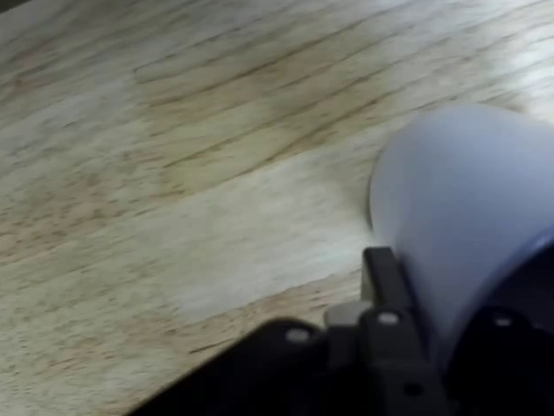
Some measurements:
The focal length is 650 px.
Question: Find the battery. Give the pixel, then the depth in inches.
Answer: Not visible.

Question: How far back from the lens is the surface at (196, 313)? In inches, please.
Answer: Around 10.5 in.

